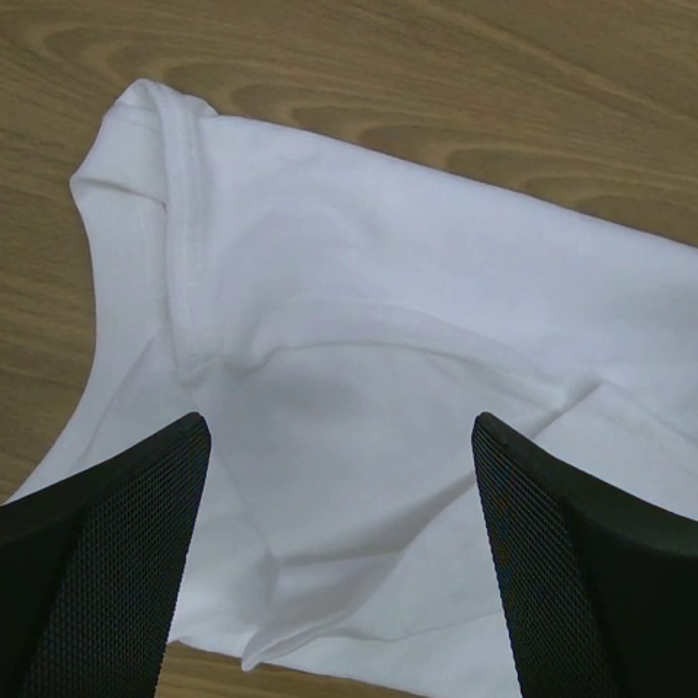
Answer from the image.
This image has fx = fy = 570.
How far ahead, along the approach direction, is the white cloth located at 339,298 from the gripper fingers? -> ~80 millimeters
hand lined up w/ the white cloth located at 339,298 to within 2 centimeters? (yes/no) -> no
